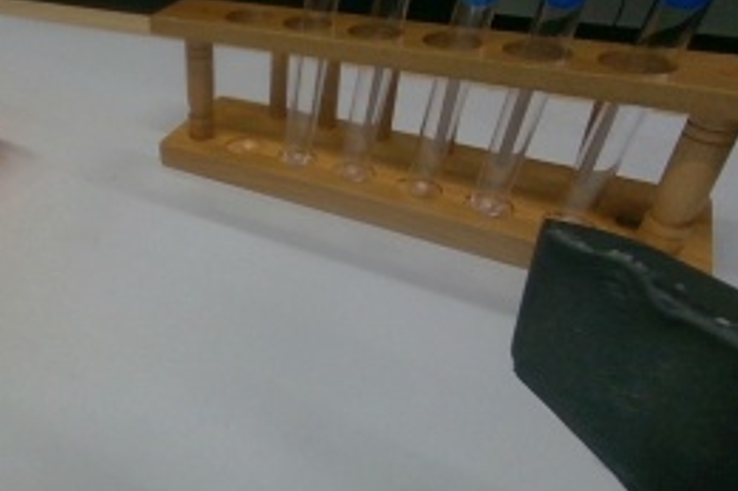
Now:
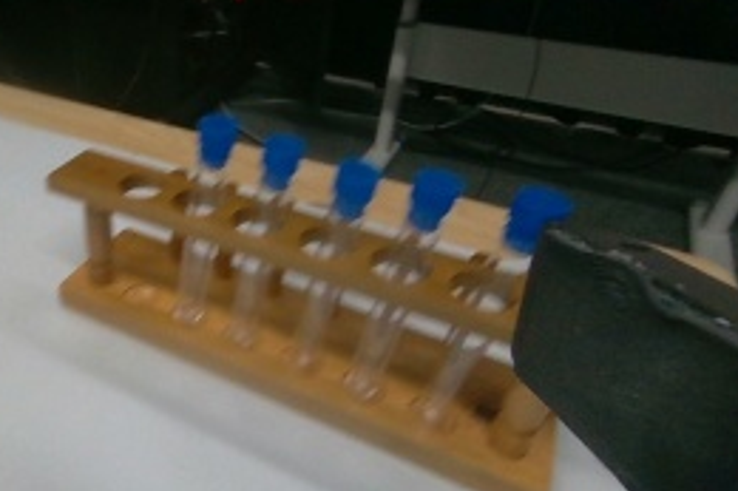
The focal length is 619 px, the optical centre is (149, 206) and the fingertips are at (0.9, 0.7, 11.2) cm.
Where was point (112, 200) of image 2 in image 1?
[216, 30]
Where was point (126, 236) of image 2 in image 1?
[223, 102]
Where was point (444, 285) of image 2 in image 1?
[590, 61]
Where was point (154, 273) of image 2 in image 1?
[256, 129]
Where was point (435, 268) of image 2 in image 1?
[577, 51]
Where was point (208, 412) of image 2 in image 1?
[324, 242]
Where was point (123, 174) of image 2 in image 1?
[228, 10]
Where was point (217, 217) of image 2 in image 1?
[330, 32]
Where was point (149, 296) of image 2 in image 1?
[251, 148]
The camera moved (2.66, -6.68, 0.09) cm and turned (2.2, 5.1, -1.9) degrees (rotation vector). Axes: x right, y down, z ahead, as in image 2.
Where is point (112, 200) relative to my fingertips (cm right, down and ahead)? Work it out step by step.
In image 1: (216, 30)
Lens distortion: small
With the camera's turn undone = (216, 30) rotated by (-2.2, -5.1, 1.9) degrees = (166, 58)
Disparity in y = 58 − 200 = -142 px
Pixels from centre = 58 − 206 = -148 px
Depth = (focal length × move down − pixels from centre × move ahead) / disparity = (619 × (-6.68) − (-148) × 0.09) / (-142) = (-4134.92 − (-13.32)) / (-142) = -4121.6 / (-142) = 29.0 cm
Right of the camera = (x − centre x) × depth / focal length = (112 − 149) × 29.0 / 619 = -1.7 cm
Down from the camera = (y − centre y) × depth / focal length = (200 − 206) × 29.0 / 619 = -0.3 cm
From the fingertips = (right, down, depth) − fingertips = (-1.7, -0.3, 29.0) − (0.9, 0.7, 11.2) = (-2.6, -1.0, 17.8) cm
Between the fingers? no
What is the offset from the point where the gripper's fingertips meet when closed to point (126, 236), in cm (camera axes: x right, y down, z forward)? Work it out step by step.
In image 1: (223, 102)
Lens distortion: small
With the camera's turn undone = (223, 102) rotated by (-2.2, -5.1, 1.9) degrees = (170, 128)
Disparity in y = 128 − 236 = -108 px
Pixels from centre = 128 − 206 = -78 px
Depth = (focal length × move down − pixels from centre × move ahead) / disparity = (619 × (-6.68) − (-78) × 0.09) / (-108) = (-4134.92 − (-7.02)) / (-108) = -4127.9 / (-108) = 38.2 cm
Right of the camera = (x − centre x) × depth / focal length = (126 − 149) × 38.2 / 619 = -1.4 cm
Down from the camera = (y − centre y) × depth / focal length = (236 − 206) × 38.2 / 619 = 1.9 cm
From the fingertips = (right, down, depth) − fingertips = (-1.4, 1.9, 38.2) − (0.9, 0.7, 11.2) = (-2.3, 1.2, 27.0) cm
Between the fingers? no
